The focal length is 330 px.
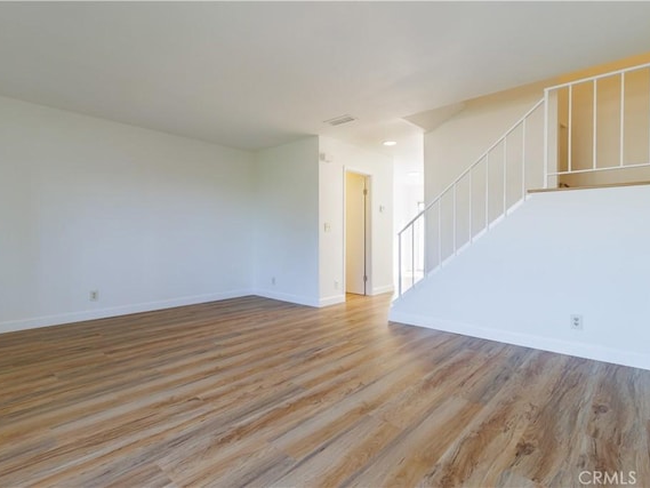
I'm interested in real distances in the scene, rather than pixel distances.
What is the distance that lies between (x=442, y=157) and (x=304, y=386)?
3.75 metres

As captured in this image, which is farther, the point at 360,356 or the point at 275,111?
the point at 275,111

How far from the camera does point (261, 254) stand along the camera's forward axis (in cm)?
576

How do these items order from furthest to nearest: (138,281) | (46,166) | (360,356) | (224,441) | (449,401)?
(138,281), (46,166), (360,356), (449,401), (224,441)

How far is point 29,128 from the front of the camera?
3601 millimetres

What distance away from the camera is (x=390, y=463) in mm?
1578

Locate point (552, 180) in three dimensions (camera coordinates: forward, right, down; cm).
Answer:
(386, 259, -73)

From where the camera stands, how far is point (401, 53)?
264 cm

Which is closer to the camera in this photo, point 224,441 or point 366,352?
point 224,441

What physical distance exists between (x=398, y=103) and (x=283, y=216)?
2.54m

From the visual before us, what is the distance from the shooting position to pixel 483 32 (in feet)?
7.88

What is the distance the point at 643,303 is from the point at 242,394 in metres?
3.19

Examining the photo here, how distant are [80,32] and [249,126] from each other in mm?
2205

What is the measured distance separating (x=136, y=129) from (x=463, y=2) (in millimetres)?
4172

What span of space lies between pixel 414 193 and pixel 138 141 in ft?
24.3

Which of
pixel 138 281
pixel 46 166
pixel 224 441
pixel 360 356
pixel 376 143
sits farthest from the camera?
pixel 376 143

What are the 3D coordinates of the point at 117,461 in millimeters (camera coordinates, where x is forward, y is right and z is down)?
(1555, -1005, 1047)

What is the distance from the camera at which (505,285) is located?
3327 mm

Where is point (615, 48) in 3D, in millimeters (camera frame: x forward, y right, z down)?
(2656, 2265, -1528)

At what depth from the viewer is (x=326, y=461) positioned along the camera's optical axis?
1.58 m

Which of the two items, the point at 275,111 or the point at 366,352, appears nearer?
the point at 366,352

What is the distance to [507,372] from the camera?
8.69ft

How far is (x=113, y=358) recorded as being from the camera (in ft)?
9.39
